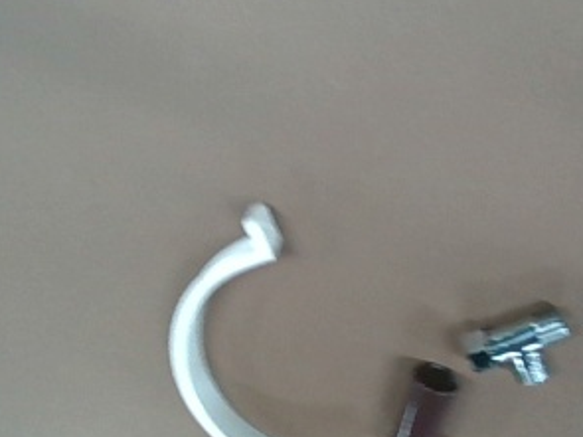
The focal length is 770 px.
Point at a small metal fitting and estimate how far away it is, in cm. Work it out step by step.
Pixel: (518, 343)
Edge pixels: (475, 369), (569, 333)
Apparent size = √((569 - 475)² + (369 - 333)²) = 101 px
Actual size ≈ 5.8 cm
Depth = focal length · actual size / apparent size = 770 · 5.8 / 101 = 44.2 cm
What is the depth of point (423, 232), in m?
0.44
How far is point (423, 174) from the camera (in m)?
0.43
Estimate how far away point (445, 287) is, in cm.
44.9
